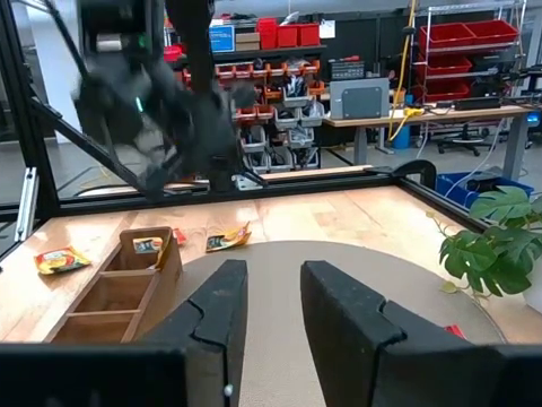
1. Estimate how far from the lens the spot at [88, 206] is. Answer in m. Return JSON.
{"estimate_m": 0.720}
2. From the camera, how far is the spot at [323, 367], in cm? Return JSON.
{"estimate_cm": 8.6}
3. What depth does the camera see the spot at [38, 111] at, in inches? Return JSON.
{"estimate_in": 25.3}
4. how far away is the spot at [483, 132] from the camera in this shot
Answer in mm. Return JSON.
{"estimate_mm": 3955}
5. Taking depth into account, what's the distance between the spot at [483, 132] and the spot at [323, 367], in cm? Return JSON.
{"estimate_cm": 450.1}
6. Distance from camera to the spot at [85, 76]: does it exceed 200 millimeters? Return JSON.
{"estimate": true}
